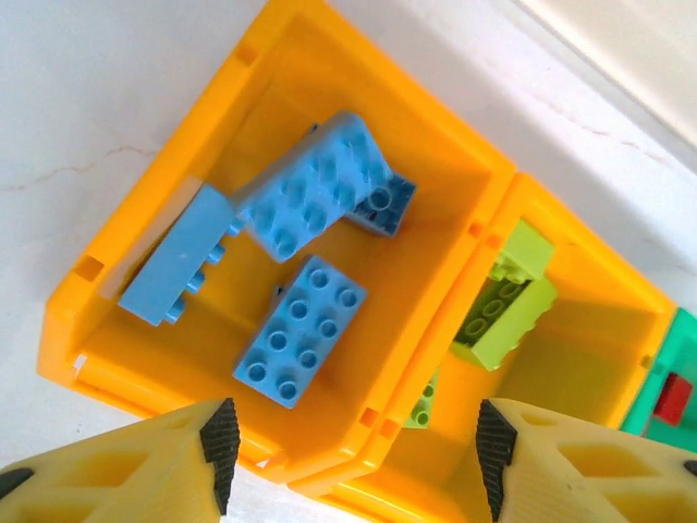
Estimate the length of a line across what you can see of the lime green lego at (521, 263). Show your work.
Real size ≈ 2.6 cm
Endpoints: (512, 281), (538, 233)
Size in pixels = √((538 - 512)² + (281 - 233)²) = 55 px
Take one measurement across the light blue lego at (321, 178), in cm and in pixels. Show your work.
Real size ≈ 6.4 cm
Endpoints: (251, 232), (372, 140)
Size in pixels = √((372 - 251)² + (232 - 140)²) = 152 px
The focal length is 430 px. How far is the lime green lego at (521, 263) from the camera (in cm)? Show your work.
Depth = focal length · real size / size in pixels = 430 · 2.6 / 55 = 20.3 cm
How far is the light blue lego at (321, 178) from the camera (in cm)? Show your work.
Depth = focal length · real size / size in pixels = 430 · 6.4 / 152 = 18.1 cm
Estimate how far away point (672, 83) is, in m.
0.30
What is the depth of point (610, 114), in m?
0.30
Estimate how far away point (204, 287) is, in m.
0.22
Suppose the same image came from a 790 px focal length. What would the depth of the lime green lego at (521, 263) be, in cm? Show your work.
Depth = focal length · real size / size in pixels = 790 · 2.6 / 55 = 37.3 cm
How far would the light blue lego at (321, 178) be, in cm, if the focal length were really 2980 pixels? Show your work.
Depth = focal length · real size / size in pixels = 2980 · 6.4 / 152 = 125.5 cm
